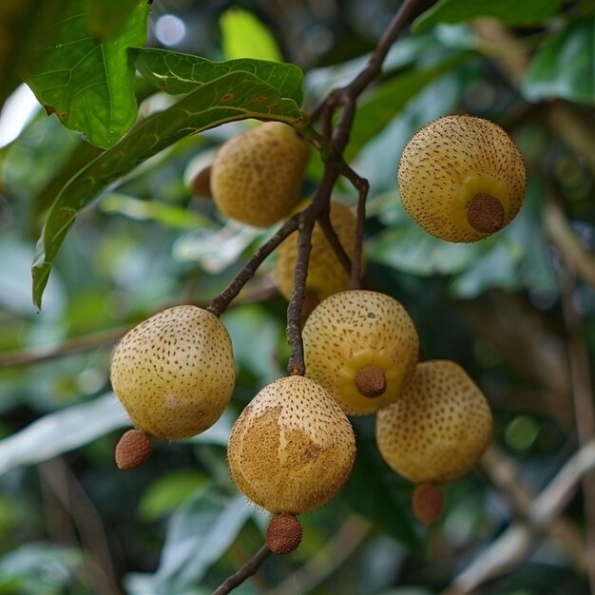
Depth to the brown twig at (252, 266), please. I need it in mm. Answer in a sentence.
Answer:
The camera depth at the brown twig at (252, 266) is 423 mm.
Depth to point (288, 150), please. I need it in mm. Tell me briefly.
Answer:
The camera depth at point (288, 150) is 519 mm.
Depth to the yellow-green fruit at (175, 372), please. I need it in mm. Answer in a sentence.
Answer:
The camera depth at the yellow-green fruit at (175, 372) is 412 mm.
Depth to the unripe fruit at (291, 447), please. I need it in mm. Answer in a sentence.
Answer:
The camera depth at the unripe fruit at (291, 447) is 384 mm.
Depth to point (214, 333), please. I need it in mm. Tell me briefly.
Answer:
The camera depth at point (214, 333) is 425 mm.
Depth to point (165, 344), please. I need it in mm. Tell me briefly.
Answer:
The camera depth at point (165, 344) is 415 mm.
Depth estimate for point (443, 476), please. I need it in mm. Answer in a sentence.
Answer:
The estimated depth of point (443, 476) from the camera is 469 mm.
